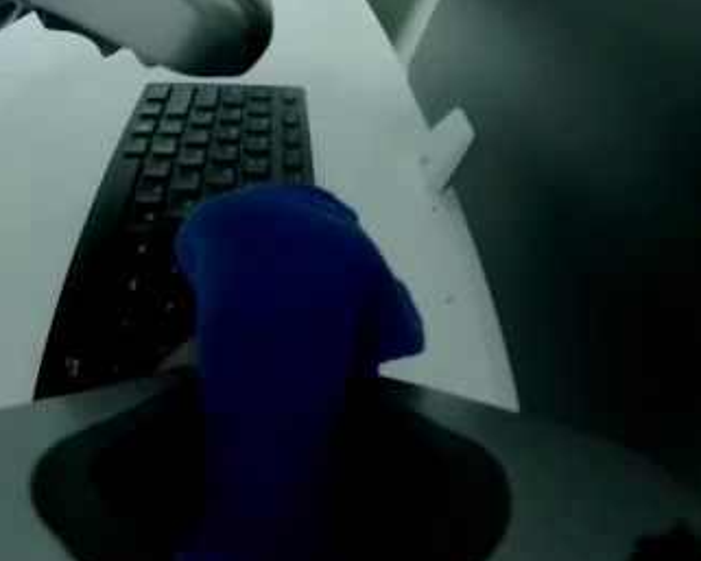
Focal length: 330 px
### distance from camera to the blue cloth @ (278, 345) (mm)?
81

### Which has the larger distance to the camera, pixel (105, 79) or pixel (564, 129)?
pixel (105, 79)

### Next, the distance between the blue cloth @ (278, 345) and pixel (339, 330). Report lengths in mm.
16

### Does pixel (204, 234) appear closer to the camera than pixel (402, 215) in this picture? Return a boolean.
true

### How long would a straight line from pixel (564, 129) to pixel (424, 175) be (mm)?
118

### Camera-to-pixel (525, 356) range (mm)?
185

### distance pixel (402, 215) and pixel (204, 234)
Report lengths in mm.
169

